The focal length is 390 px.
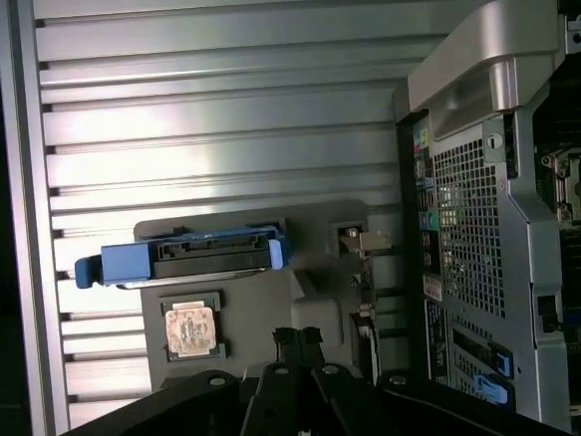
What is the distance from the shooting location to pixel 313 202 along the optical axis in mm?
373

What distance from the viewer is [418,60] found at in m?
0.371

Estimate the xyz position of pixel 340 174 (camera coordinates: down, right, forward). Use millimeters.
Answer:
(-41, 47, 376)

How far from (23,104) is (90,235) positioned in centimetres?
14.1

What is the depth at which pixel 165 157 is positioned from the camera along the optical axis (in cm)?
36.7

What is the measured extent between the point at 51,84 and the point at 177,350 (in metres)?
0.279

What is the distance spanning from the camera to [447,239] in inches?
12.09

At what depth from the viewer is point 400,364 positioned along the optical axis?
1.243ft

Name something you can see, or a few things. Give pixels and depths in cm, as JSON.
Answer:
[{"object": "hard drive", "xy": [194, 257], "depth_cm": 21.6}, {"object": "holder", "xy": [258, 318], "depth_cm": 36.5}, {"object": "processor chip", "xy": [191, 329], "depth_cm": 34.9}]

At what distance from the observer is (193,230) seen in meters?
0.366

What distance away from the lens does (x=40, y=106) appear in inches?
14.35

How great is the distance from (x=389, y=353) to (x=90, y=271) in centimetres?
28.4

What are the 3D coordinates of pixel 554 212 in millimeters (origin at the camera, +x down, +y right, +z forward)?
(-5, 243, 365)

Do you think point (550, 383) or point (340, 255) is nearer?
point (550, 383)

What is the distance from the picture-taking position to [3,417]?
3.809ft

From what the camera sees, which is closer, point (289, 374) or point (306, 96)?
point (289, 374)

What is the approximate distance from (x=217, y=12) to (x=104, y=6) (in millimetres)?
108

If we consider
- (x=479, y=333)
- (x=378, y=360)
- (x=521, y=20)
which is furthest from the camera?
(x=378, y=360)
